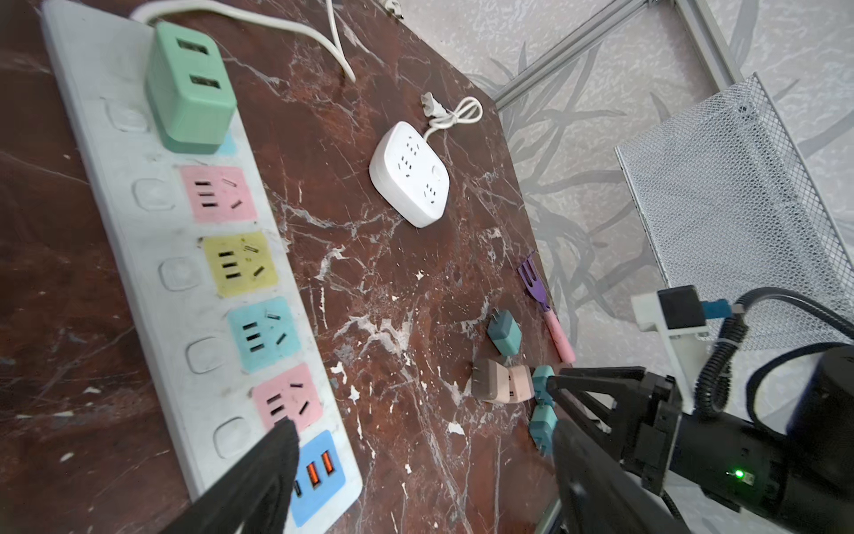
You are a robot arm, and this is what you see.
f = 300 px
(1) Relative to the green adapter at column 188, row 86, does the teal charger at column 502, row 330 belong to the background or the foreground of the shot?
Solution: The background
(2) A point further along the ray from the teal charger past the green adapter lies on which side of the green adapter, right or left?
Solution: Left
(3) If a waterline drawn on the image rose steadily from its bottom edge, which of the green adapter or the teal charger would it reach first?
Solution: The teal charger
(4) If the green adapter and the teal charger swapped places, on which side of the teal charger would the green adapter then be in the image, right or left?
Solution: Right
(5) If the camera may only move in a straight line, which of the teal charger or the green adapter is the shorter trip to bump?
Solution: The green adapter
